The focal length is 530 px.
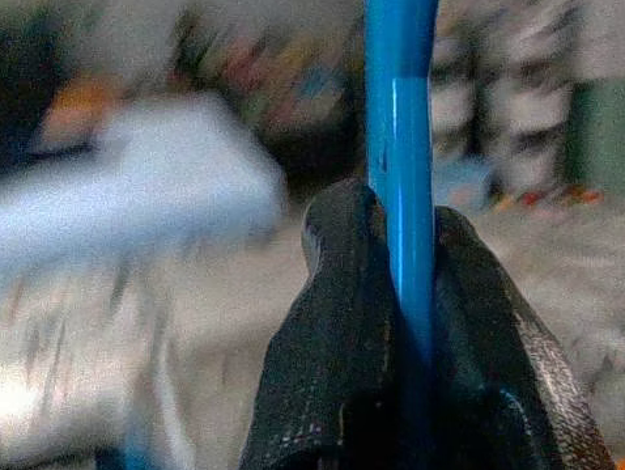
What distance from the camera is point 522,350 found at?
0.06 meters

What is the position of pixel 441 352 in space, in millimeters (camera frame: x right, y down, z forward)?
(15, 14, 62)

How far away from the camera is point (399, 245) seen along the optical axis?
0.226 feet

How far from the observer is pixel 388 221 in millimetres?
71

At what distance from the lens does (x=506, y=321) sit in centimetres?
6.3

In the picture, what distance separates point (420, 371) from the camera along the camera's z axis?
0.208 ft

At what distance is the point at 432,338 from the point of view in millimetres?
64

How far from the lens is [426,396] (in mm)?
63

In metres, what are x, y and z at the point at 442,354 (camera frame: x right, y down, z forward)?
(0.015, 0.014, 0.062)

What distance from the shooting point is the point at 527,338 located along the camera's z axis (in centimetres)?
6.2

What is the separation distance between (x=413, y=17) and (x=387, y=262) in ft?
0.11

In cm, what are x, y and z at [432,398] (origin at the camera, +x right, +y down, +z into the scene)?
(1.4, 2.0, 6.3)

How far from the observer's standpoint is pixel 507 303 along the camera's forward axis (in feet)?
0.22
